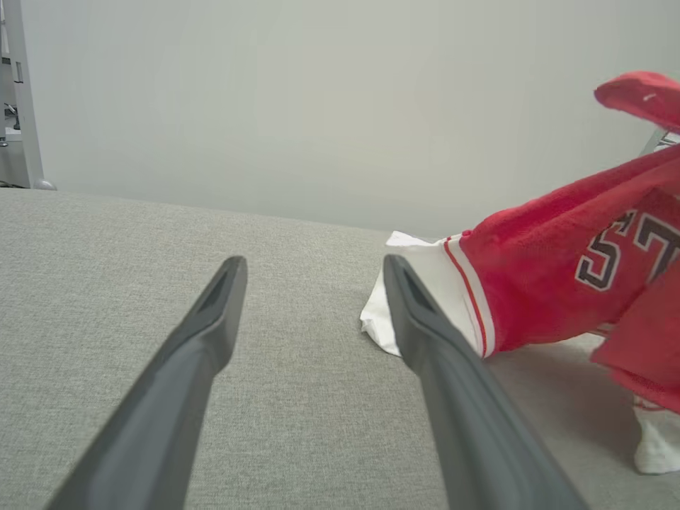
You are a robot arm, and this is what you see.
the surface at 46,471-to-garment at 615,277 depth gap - 0.082 meters
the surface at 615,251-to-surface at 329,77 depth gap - 0.340 meters
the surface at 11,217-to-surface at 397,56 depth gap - 0.266 meters
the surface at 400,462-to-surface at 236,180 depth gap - 0.428 meters
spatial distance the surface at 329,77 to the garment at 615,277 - 0.500 meters
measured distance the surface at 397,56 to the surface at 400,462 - 0.581 meters
